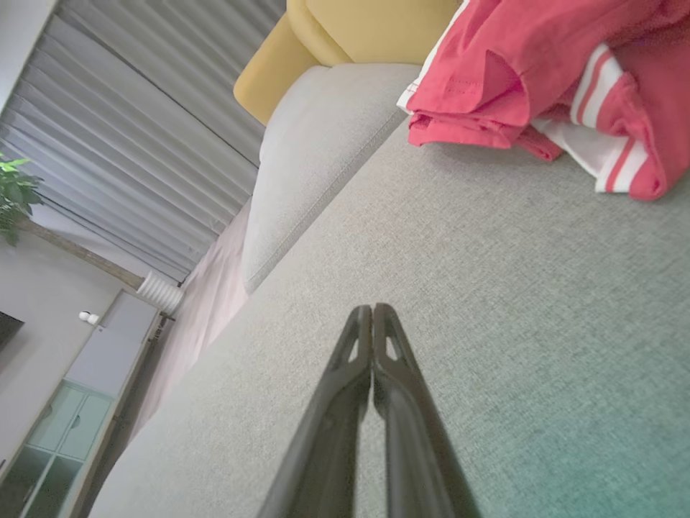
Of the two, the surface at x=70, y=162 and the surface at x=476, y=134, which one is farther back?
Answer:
surface at x=70, y=162
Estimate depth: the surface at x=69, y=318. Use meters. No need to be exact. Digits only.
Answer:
2.8
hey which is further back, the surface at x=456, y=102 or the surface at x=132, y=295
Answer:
surface at x=132, y=295
